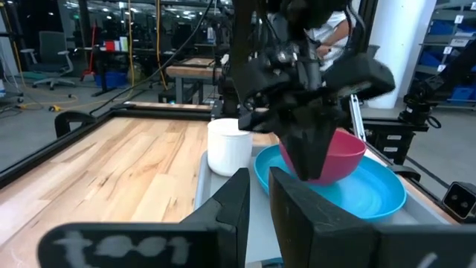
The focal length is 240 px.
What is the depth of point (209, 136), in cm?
44.3
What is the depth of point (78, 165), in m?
0.47
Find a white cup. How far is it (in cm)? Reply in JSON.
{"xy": [230, 141], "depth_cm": 41.9}
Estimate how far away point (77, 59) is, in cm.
430.0
